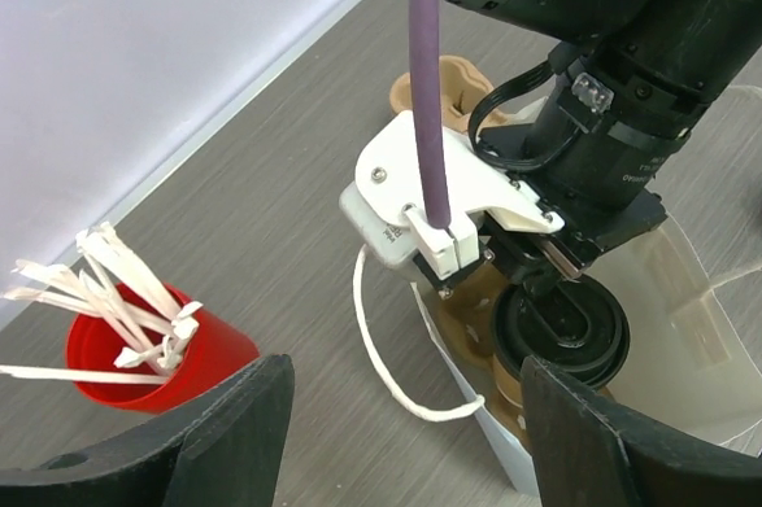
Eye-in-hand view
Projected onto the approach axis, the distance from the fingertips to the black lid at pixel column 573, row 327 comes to 11 cm.
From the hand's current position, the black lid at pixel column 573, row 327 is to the right.
